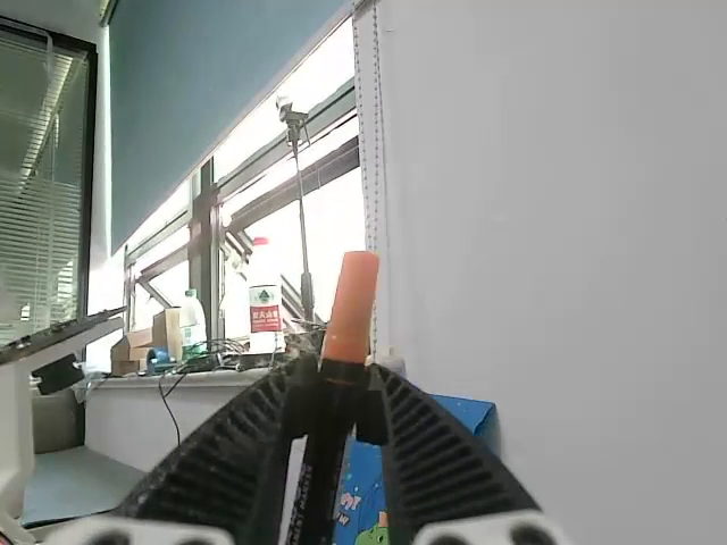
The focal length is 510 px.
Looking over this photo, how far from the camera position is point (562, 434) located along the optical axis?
478 millimetres

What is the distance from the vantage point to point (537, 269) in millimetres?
515

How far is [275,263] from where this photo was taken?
3.336ft

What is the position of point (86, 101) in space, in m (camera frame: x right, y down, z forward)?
(-1.279, -0.761, 2.274)

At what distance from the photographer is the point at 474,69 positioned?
608 millimetres

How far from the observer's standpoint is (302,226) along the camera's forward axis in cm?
112.1

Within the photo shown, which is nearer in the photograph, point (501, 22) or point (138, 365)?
point (501, 22)

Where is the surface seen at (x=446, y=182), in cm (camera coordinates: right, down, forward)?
(8.6, -11.1, 62.1)

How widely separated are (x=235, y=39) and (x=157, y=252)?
108.4 centimetres

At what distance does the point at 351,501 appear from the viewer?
1.887 ft

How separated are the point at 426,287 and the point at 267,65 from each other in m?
0.77

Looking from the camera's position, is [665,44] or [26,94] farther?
[26,94]

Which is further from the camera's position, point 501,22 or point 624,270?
point 501,22

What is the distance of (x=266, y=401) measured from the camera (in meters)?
0.10

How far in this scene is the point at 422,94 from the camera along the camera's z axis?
2.204ft

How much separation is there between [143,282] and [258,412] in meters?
2.29

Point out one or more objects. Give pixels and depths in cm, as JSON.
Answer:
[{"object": "marker", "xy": [345, 307], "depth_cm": 11.9}]

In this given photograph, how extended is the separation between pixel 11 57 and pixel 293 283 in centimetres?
196.1
